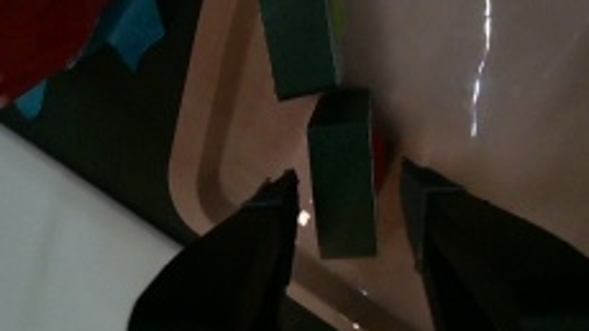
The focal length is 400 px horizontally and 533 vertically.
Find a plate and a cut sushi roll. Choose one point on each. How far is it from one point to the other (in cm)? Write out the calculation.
Plate: at (526, 119), depth ≈ 15.5 cm
Cut sushi roll: at (303, 16), depth ≈ 12.6 cm
Difference in the image plane ≈ 8.8 cm
Depth difference = 15.5 - 12.6 = 2.9 cm
Total distance = √(difference in the image plane² + depth difference²) = √(8.8² + 2.9²) = 9.3 cm
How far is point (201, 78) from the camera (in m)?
0.157
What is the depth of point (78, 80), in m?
0.171
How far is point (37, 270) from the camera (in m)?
0.191
